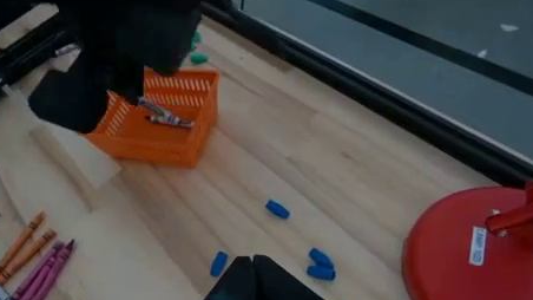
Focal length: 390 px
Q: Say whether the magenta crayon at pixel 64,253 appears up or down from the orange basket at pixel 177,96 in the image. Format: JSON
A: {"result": "down"}
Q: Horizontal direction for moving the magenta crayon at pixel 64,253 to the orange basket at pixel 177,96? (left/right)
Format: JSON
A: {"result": "right"}
